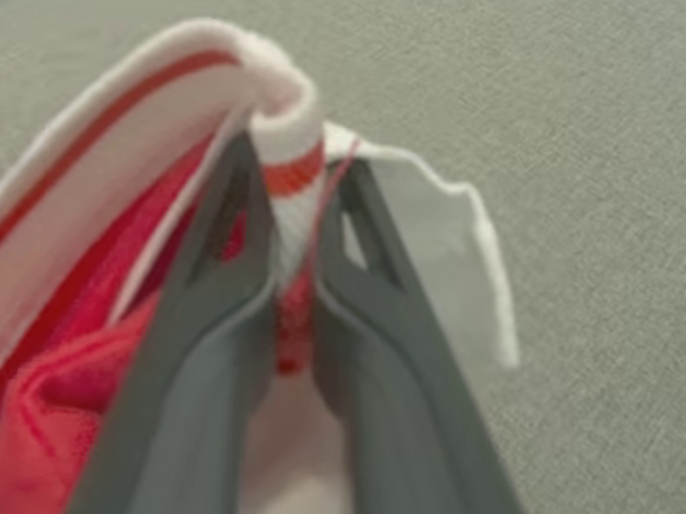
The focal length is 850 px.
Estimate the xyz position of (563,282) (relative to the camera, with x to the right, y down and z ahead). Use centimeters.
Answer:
(7.9, 0.8, 31.8)

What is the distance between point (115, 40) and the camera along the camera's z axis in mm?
384

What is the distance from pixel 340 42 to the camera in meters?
0.395

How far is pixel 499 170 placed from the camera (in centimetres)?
35.0

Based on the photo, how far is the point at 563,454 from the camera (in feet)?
0.908

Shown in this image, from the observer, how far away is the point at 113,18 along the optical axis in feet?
1.311

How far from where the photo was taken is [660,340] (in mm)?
310

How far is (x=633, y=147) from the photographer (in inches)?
14.61

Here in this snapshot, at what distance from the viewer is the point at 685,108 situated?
1.294ft

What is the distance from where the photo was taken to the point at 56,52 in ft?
1.228
